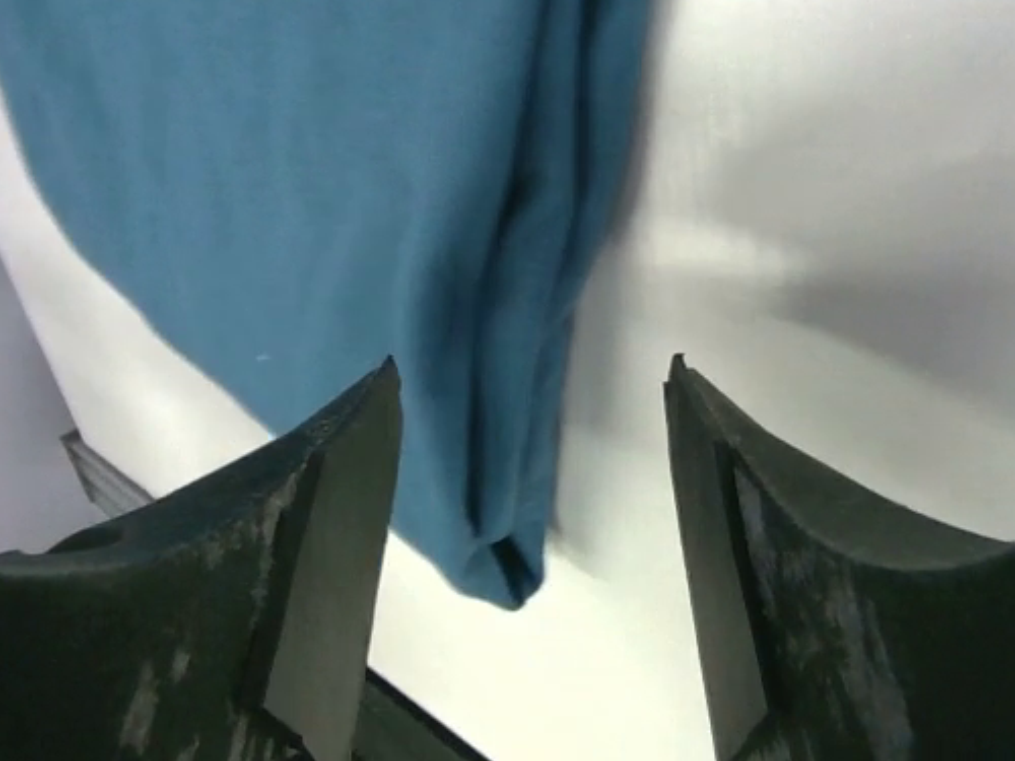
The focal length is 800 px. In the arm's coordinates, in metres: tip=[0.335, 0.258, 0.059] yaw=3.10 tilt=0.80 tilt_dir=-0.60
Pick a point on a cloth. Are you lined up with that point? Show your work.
Cloth: at (313, 35)
Where the gripper would land if lowered straight down: (660, 304)
Gap right in the picture ≈ -0.087 m
Gap up in the picture ≈ 0.051 m
Picture right, in the arm's axes = (cos(yaw), sin(yaw)) = (cos(3.10), sin(3.10)) = (-0.999, 0.042)
Picture up, in the arm's axes = (-sin(yaw), cos(yaw)) = (-0.042, -0.999)
Move = gap right · picture right + gap up · picture up = -0.087 · (-0.999, 0.042) + 0.051 · (-0.042, -0.999) = (0.085, -0.055) m
Target = tip + move = (0.335, 0.258) + (0.085, -0.055) = (0.420, 0.203) m
Length of the move = √(0.085² + (-0.055)²) = 0.101 m
Lined up (within 0.02 m)? 0.101 ≥ 0.02, so no
